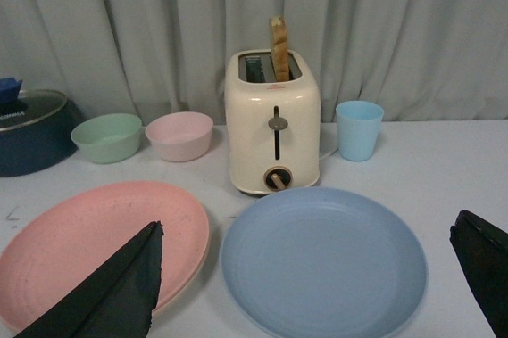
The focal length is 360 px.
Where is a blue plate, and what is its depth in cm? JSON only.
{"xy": [323, 266], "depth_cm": 40.8}
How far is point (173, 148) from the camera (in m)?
0.599
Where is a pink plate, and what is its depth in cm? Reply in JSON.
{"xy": [77, 243], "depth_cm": 44.2}
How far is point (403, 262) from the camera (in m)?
0.399
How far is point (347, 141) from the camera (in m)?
0.595
